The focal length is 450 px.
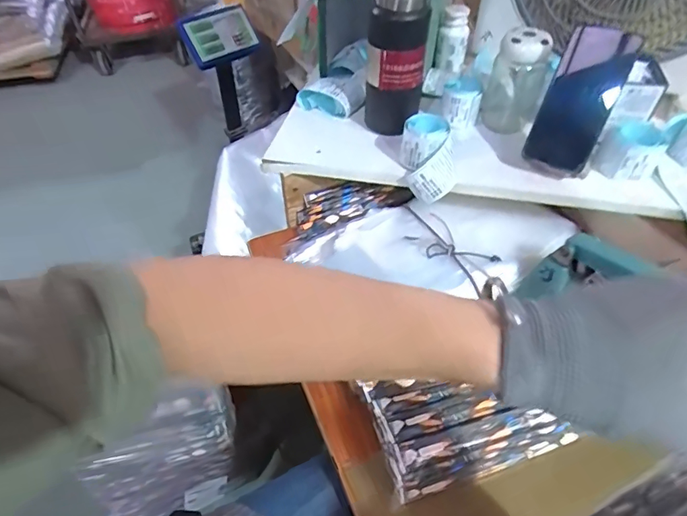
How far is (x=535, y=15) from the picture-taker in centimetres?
74.6

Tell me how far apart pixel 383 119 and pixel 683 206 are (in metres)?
0.40

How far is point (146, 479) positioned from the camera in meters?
0.69

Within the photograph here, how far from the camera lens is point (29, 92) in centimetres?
210.6

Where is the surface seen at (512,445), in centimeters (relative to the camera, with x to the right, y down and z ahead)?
(17.2, 19.3, 46.8)

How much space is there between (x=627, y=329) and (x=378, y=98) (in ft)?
1.79

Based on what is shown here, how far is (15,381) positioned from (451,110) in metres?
0.64

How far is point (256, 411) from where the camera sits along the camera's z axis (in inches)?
39.02

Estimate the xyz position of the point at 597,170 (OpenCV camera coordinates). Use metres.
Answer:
(0.335, -0.114, 0.623)

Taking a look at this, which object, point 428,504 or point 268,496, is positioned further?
point 268,496

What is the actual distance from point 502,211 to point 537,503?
37.0cm

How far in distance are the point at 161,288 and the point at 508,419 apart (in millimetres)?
382

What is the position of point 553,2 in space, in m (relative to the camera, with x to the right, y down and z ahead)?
(0.317, -0.387, 0.719)

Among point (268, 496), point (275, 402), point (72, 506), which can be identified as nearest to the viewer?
point (268, 496)

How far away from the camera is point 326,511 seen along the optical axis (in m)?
0.47

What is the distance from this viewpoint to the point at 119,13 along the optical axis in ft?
6.28

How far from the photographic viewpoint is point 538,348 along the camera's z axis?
19.8 cm

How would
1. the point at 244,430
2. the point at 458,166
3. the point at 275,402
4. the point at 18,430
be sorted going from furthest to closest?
the point at 275,402 > the point at 244,430 > the point at 458,166 > the point at 18,430

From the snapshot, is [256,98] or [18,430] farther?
[256,98]

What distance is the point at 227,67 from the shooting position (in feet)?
4.52

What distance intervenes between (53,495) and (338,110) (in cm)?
72.7

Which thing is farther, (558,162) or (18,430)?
(558,162)

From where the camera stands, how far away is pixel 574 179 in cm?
61.4
